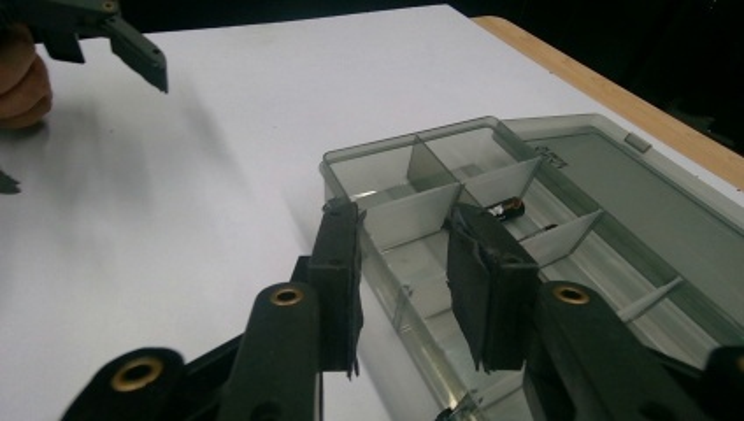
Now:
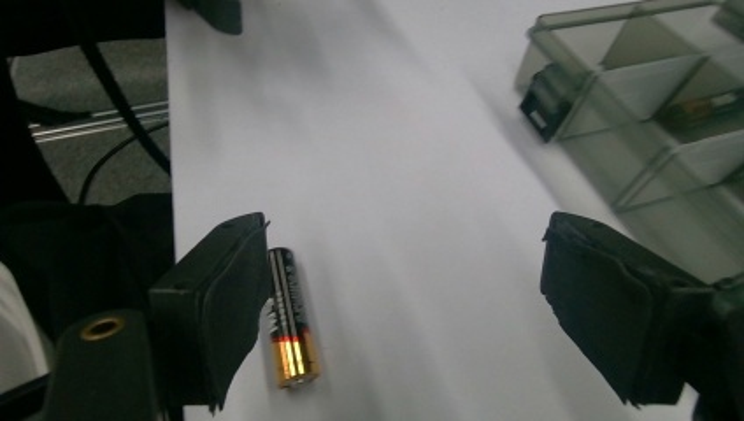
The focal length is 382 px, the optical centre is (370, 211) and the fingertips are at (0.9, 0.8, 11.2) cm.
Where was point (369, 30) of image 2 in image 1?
[200, 153]
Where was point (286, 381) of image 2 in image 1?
out of view
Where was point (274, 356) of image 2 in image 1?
out of view
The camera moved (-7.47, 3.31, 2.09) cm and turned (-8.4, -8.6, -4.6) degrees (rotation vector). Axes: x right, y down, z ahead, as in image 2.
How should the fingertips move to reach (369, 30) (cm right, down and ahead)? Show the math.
In image 1: (200, 153)
Lens distortion: small
With the camera's turn undone = (200, 153) rotated by (8.4, 8.6, 4.6) degrees = (267, 87)
Disparity in x = 267 − 369 = -102 px
Pixels from centre = 267 − 370 = -103 px
Depth = (focal length × move right − pixels from centre × move ahead) ÷ disparity = (382 × (-7.47) − (-103) × 2.09) ÷ (-102) = (-2853.54 − (-215.27)) ÷ (-102) = -2638.27 ÷ (-102) = 25.9 cm
Right of the camera = (x − centre x) × depth ÷ focal length = (369 − 370) × 25.9 ÷ 382 = -0.1 cm
Down from the camera = (y − centre y) × depth ÷ focal length = (30 − 211) × 25.9 ÷ 382 = -12.3 cm
Offset = (right, down, depth) − fingertips = (-0.1, -12.3, 25.9) − (0.9, 0.8, 11.2) = (-1.0, -13.1, 14.7) cm
Between the fingers? no
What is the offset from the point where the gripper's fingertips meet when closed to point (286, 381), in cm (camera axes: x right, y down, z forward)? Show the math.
In image 1: out of view, so can't triangulate
Estimated depth ≈ 12.2 cm
Right of the camera = (x − centre x) × depth ÷ focal length = (286 − 370) × 12.2 ÷ 382 = -2.7 cm
Down from the camera = (y − centre y) × depth ÷ focal length = (381 − 211) × 12.2 ÷ 382 = 5.4 cm
Offset = (right, down, depth) − fingertips = (-2.7, 5.4, 12.2) − (0.9, 0.8, 11.2) = (-3.6, 4.6, 1.0) cm
Between the fingers? no
